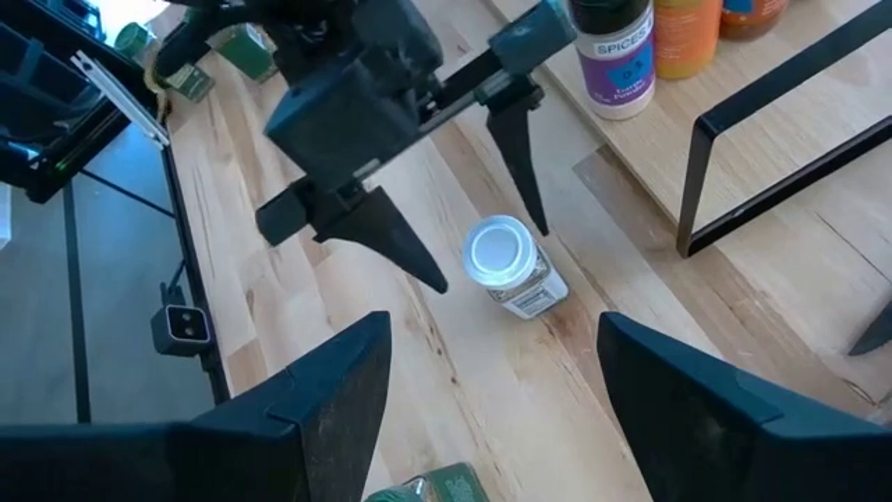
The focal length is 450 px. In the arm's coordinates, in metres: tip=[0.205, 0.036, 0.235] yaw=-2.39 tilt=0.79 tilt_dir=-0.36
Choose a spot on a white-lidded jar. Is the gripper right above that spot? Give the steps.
White-lidded jar: at (506, 262)
Spot straight below the gripper: (612, 382)
Offset right in the picture ≈ -0.042 m
Offset up in the picture ≈ 0.064 m
Picture right, in the arm's axes = (cos(yaw), sin(yaw)) = (cos(-2.39), sin(-2.39)) = (-0.731, -0.683)
Picture up, in the arm's axes = (-sin(yaw), cos(yaw)) = (0.683, -0.731)
Move = offset right × picture right + offset up × picture up = -0.042 × (-0.731, -0.683) + 0.064 × (0.683, -0.731) = (0.074, -0.018) m
New position = tip + move = (0.205, 0.036) + (0.074, -0.018) = (0.279, 0.018) m
Length of the move = √(0.074² + (-0.018)²) = 0.076 m
Lined up (within 0.02 m)? 0.076 ≥ 0.02, so no
